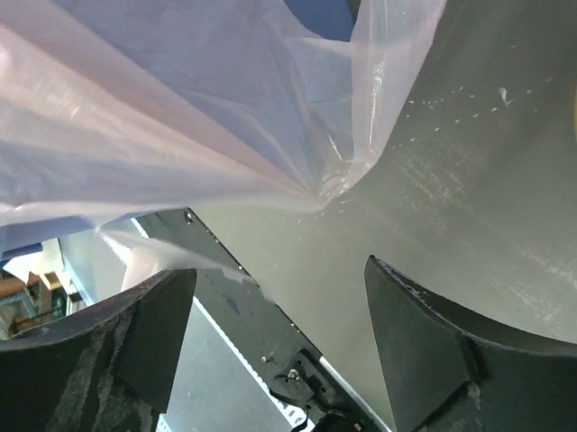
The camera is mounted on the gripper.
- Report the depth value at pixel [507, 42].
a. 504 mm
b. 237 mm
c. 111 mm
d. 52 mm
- b
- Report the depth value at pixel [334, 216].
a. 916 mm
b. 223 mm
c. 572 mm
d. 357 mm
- d
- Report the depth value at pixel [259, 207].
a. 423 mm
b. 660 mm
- a
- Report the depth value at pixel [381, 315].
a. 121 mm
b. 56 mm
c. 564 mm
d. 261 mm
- a
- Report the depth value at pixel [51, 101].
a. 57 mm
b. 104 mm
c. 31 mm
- b
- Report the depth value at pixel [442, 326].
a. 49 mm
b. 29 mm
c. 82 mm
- c
